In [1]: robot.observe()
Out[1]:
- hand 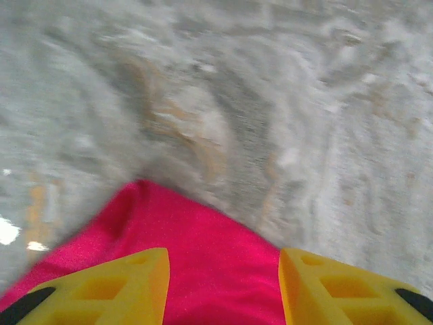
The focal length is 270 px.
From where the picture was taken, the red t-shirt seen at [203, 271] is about 0.161 m away.
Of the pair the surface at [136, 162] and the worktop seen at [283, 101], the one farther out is the worktop seen at [283, 101].
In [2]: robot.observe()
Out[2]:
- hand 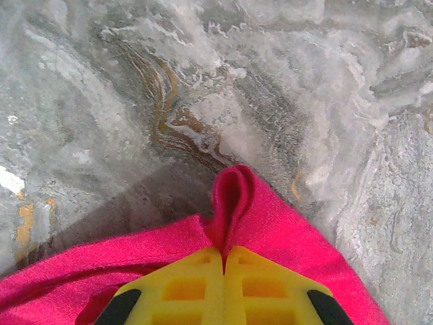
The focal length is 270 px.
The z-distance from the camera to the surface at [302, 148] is 0.131 m.
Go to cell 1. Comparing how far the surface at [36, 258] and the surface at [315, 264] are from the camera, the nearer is the surface at [315, 264].
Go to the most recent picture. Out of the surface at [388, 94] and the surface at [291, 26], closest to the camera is the surface at [291, 26].
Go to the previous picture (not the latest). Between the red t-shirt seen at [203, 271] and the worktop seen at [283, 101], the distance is 0.112 m.
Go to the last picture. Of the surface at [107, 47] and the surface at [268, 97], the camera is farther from the surface at [268, 97].
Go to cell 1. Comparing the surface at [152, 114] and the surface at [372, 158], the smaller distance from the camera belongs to the surface at [152, 114].
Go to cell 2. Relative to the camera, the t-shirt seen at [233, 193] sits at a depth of 0.124 m.
